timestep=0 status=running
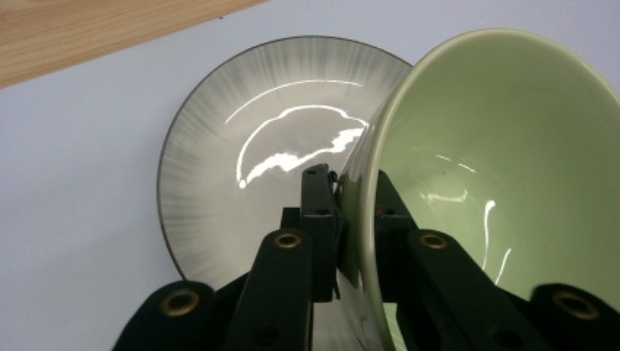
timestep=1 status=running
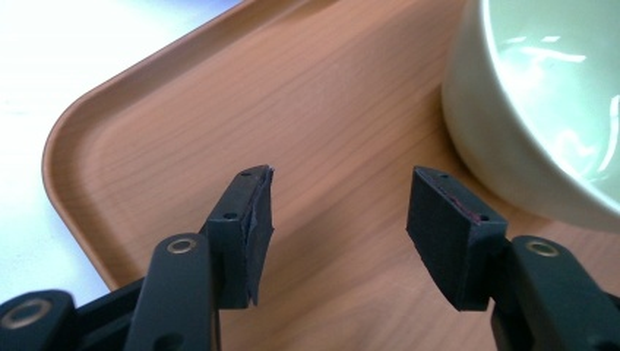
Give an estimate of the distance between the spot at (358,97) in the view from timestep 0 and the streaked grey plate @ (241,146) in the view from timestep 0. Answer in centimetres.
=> 8.3
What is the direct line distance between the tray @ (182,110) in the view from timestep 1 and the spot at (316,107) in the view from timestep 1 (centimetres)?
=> 6.2
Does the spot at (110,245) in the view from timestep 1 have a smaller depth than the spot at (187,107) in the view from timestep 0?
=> yes
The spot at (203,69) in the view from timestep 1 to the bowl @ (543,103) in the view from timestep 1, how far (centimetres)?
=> 16.8
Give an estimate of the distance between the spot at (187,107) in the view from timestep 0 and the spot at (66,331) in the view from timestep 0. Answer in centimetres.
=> 12.5
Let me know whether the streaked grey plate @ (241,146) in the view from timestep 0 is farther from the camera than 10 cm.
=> yes
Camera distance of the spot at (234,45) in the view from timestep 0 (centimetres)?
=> 22.0
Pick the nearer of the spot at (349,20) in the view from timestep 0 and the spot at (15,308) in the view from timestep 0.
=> spot at (15,308) in the view from timestep 0
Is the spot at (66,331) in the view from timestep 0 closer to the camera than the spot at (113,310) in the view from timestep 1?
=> no
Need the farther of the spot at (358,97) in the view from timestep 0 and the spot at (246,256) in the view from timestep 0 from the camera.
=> spot at (358,97) in the view from timestep 0
